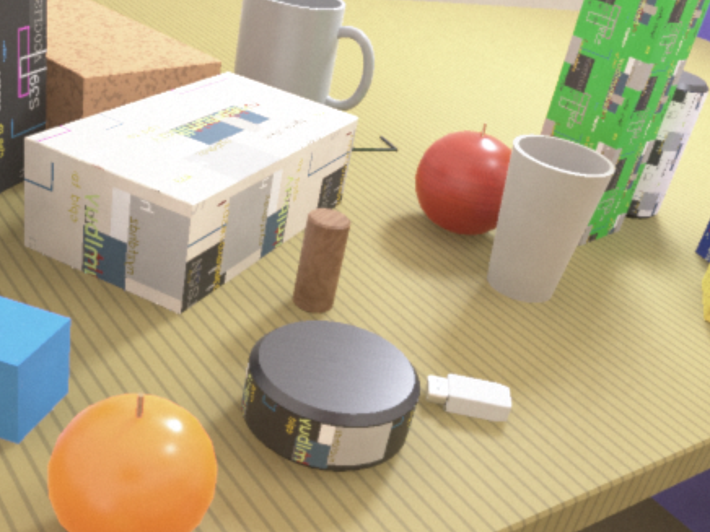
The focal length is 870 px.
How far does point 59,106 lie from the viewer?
61.0 centimetres

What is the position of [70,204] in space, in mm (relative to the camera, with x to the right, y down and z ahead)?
(-161, -35, 498)

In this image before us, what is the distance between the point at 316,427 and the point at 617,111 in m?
0.39

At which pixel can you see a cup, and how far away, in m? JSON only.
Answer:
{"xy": [544, 213], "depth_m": 0.556}

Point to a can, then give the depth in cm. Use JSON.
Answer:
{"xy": [329, 396], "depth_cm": 39.6}

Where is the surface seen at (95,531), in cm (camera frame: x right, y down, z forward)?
(-9.4, 9.6, 30.8)

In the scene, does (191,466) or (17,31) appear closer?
(191,466)

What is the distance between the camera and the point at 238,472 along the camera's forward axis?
390 mm

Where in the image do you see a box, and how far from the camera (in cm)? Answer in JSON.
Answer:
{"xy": [184, 186], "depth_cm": 48.0}

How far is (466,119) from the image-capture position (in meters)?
0.93

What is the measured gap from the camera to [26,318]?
0.39 m

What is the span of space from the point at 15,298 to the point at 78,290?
1.37 inches

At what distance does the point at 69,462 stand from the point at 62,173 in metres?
0.23

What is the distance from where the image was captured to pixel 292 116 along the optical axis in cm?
61.5

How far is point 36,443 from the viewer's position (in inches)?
15.02

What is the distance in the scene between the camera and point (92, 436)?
31.3cm

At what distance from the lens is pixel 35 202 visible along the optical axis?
0.51 meters

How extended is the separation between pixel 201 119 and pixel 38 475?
280 millimetres
